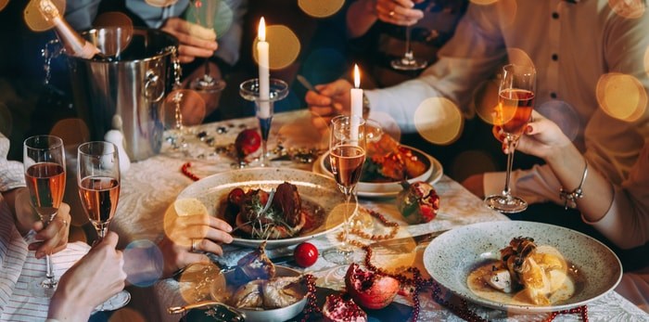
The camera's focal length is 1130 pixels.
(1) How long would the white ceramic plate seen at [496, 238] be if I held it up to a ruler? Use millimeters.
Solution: At full length, the white ceramic plate seen at [496, 238] measures close to 275 mm.
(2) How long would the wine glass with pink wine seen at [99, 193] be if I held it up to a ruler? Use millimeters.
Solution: At full length, the wine glass with pink wine seen at [99, 193] measures close to 225 mm.
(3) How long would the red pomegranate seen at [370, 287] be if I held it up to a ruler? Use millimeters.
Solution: At full length, the red pomegranate seen at [370, 287] measures close to 68 mm.
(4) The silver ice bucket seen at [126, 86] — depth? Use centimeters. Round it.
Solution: The camera sees the silver ice bucket seen at [126, 86] at a depth of 191 cm.
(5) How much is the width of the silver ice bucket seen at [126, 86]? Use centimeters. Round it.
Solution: The real width of the silver ice bucket seen at [126, 86] is roughly 22 cm.
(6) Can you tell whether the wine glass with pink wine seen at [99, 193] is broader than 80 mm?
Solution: no
